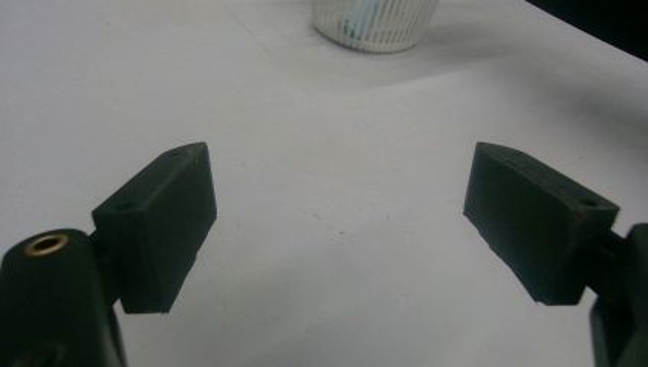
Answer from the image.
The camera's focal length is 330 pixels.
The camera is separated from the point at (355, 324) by 15.1 cm.
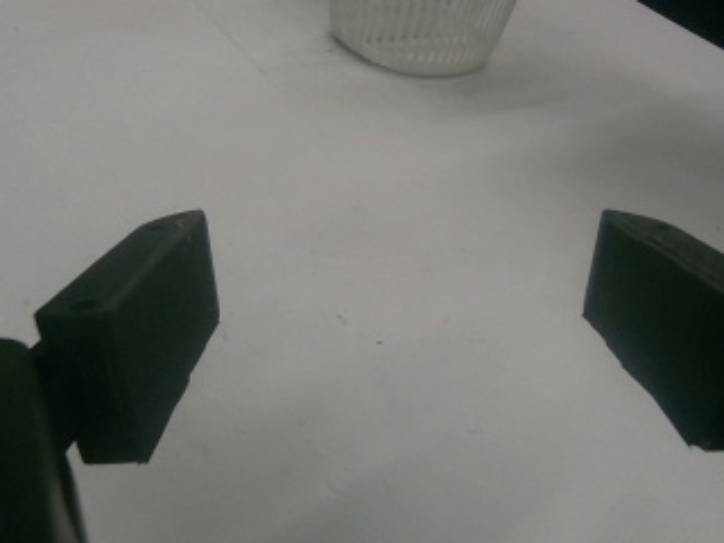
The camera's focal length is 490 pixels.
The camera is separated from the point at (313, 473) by 14.7 cm.
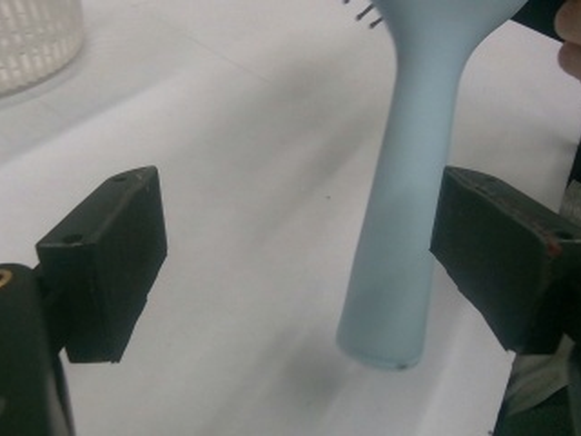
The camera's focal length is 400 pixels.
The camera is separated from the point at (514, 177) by 27.9 cm.
